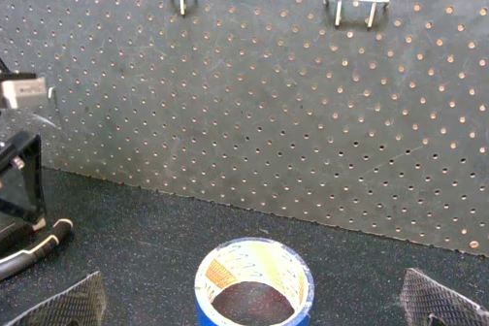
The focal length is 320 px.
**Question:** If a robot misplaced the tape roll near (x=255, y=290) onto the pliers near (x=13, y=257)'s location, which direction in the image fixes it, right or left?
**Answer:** Right

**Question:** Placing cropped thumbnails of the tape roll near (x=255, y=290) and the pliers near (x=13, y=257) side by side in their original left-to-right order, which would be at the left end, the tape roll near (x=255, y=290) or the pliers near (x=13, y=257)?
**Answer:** The pliers

